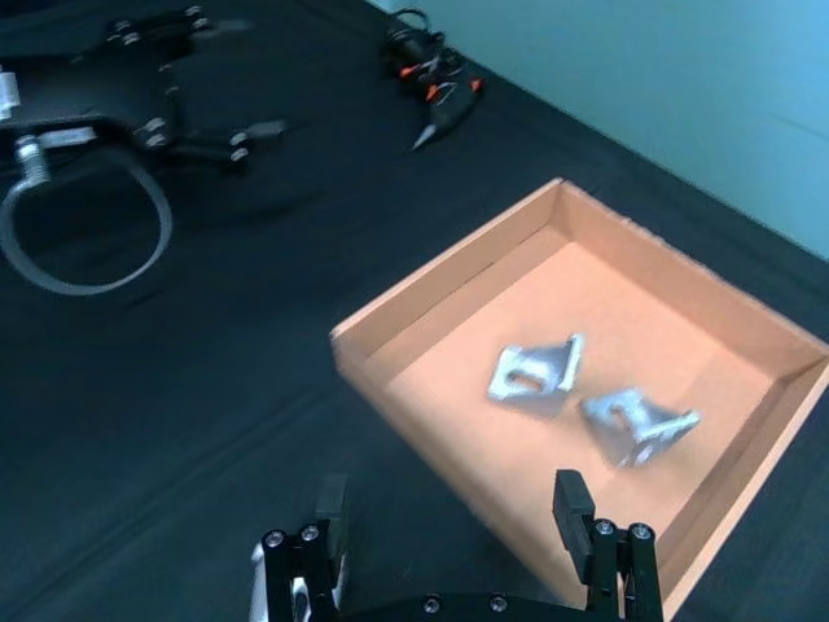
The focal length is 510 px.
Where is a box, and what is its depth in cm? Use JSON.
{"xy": [560, 266], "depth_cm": 36.2}
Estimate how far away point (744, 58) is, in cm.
58.1
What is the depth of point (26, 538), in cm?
24.2
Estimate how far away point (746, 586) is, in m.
0.244
